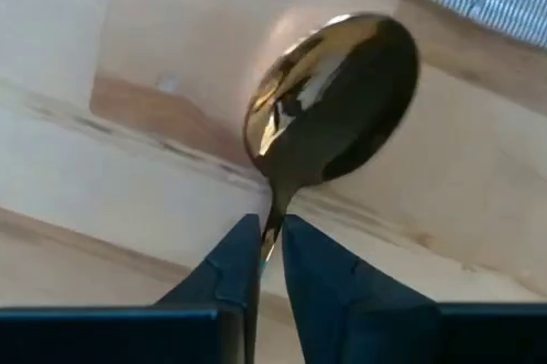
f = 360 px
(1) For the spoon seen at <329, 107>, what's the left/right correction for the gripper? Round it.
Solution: right 1 cm
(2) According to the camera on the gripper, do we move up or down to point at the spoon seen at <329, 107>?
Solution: up
